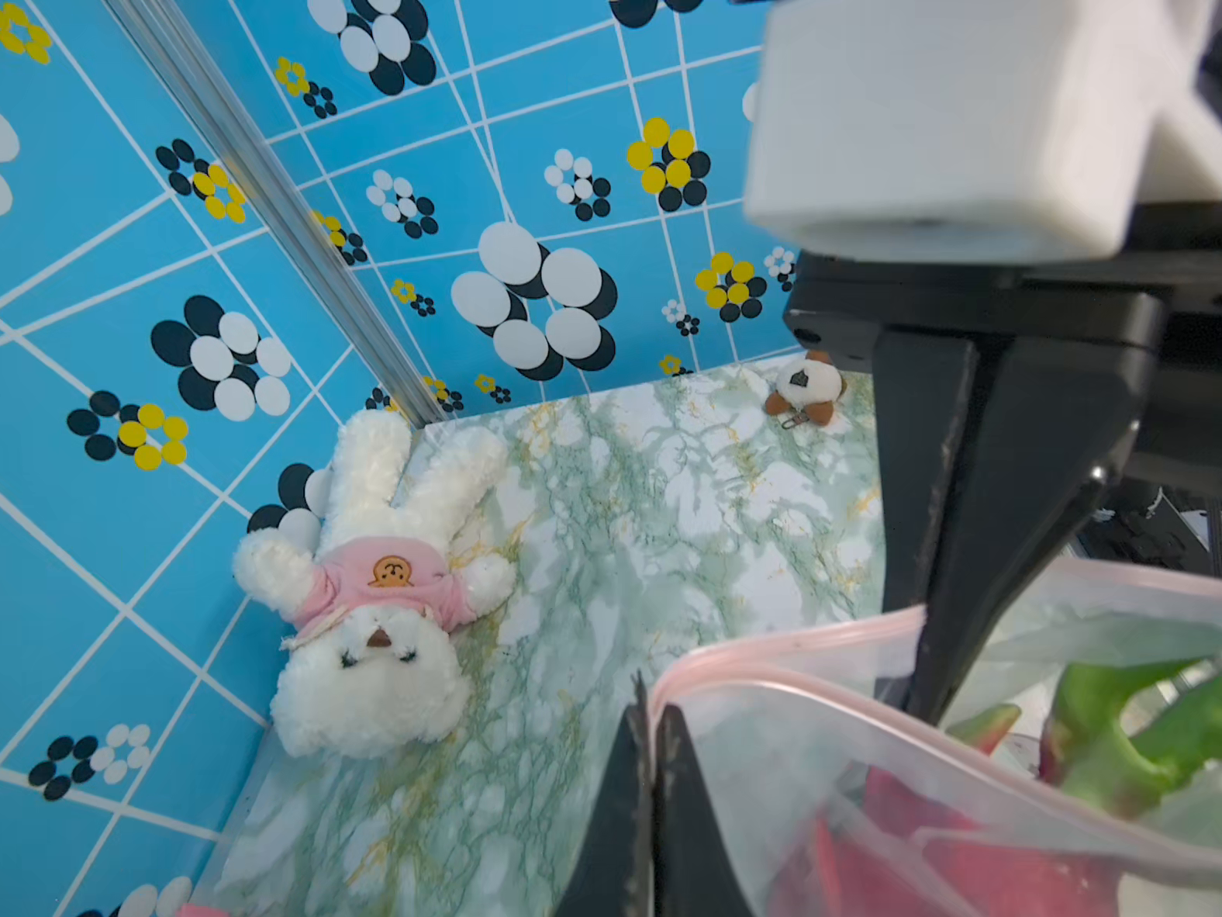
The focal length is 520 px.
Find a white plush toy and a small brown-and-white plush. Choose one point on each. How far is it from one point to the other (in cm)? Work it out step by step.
White plush toy: at (371, 686), depth ≈ 40.0 cm
Small brown-and-white plush: at (811, 382), depth ≈ 58.1 cm
Gap across the image ≈ 46.3 cm
Depth gap = 58.1 − 40.0 = 18.1 cm
Straight-line distance = √(gap across the image² + depth gap²) = √(46.3² + 18.1²) = 49.7 cm
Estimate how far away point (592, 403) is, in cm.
70.6
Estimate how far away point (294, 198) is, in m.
0.599
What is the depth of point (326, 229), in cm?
63.7
